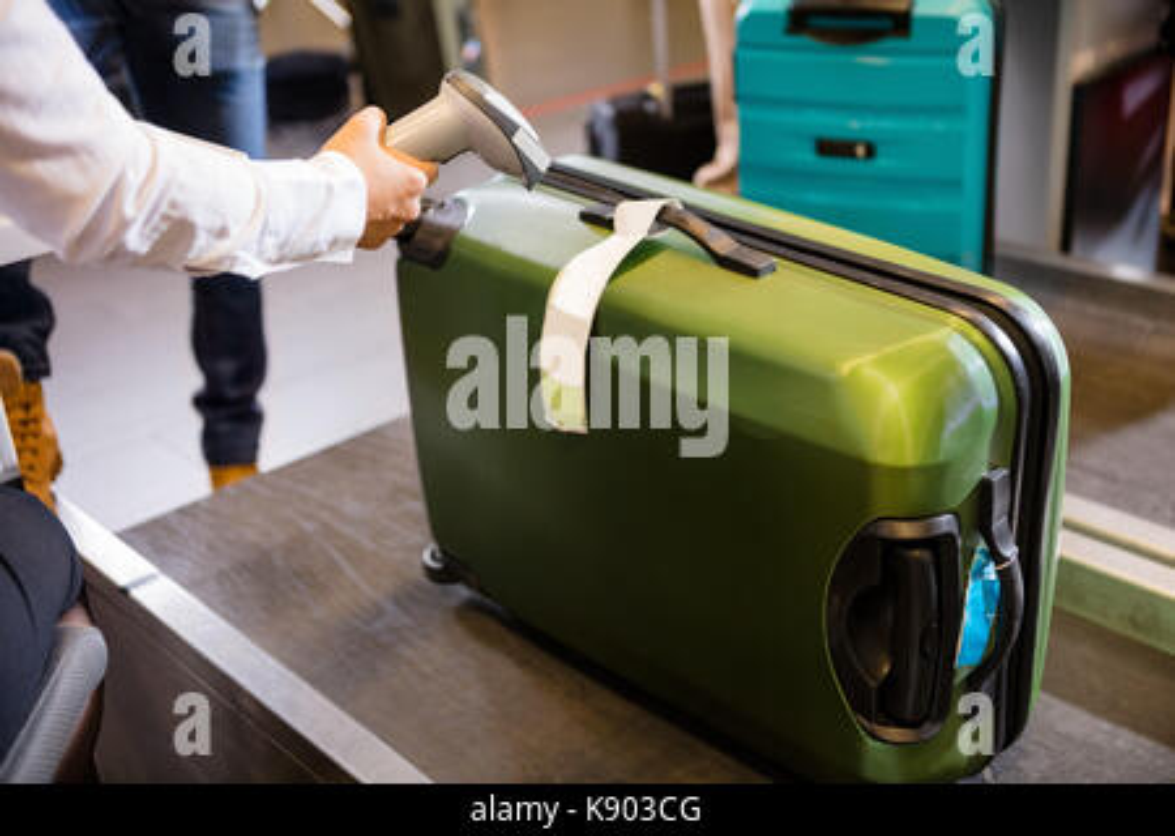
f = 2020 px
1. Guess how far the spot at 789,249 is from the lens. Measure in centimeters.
195.6 centimeters.
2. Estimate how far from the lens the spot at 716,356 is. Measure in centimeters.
183.5 centimeters.
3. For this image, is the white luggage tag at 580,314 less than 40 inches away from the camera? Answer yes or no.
No.
